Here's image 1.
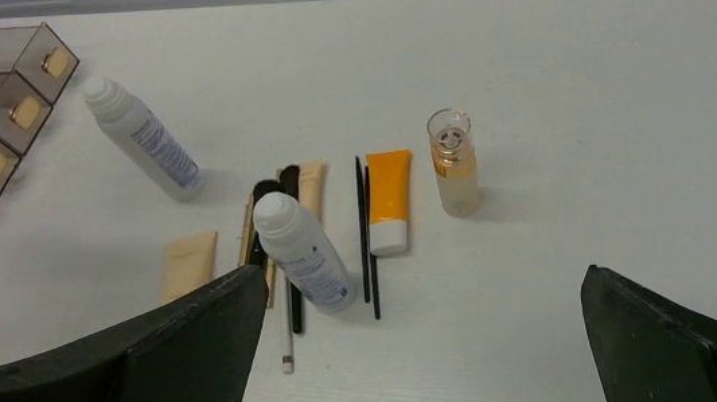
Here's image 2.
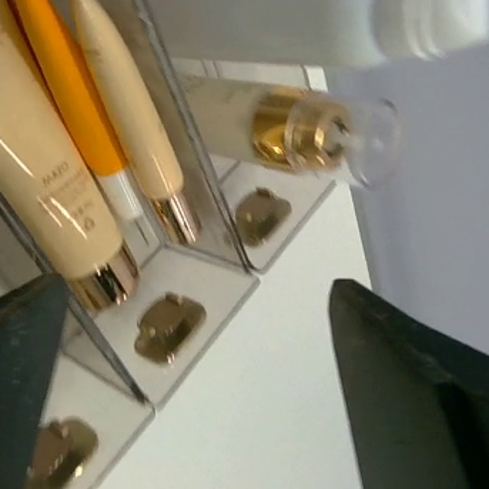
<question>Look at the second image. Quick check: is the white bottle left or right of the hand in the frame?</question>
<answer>Right</answer>
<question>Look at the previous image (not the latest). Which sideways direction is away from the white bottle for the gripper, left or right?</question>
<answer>Right</answer>
